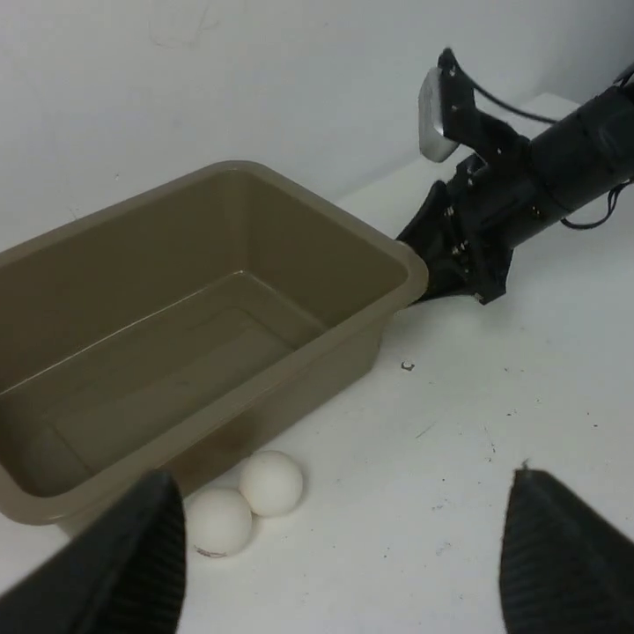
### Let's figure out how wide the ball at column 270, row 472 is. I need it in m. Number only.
0.039

